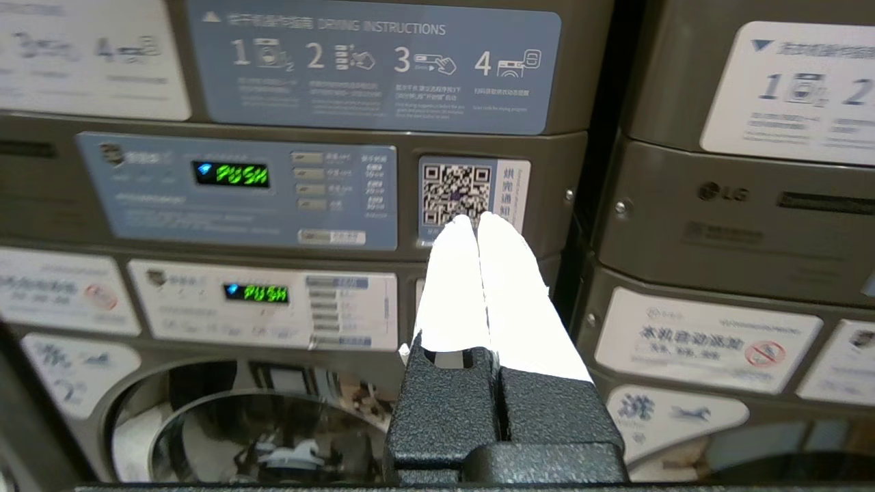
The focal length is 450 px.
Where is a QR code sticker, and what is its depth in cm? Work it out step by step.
Position in the image: (456, 190)
Edge pixels: (423, 194), (490, 196)
Size in the image = sqrt((490 - 423)^2 + (196 - 194)^2) = 67 px
Actual size ≈ 6.1 cm
Distance = focal length * actual size / size in the image = 450 * 6.1 / 67 = 41.0 cm
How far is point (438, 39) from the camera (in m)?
0.34
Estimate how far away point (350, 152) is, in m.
0.38
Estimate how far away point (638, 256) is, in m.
0.42
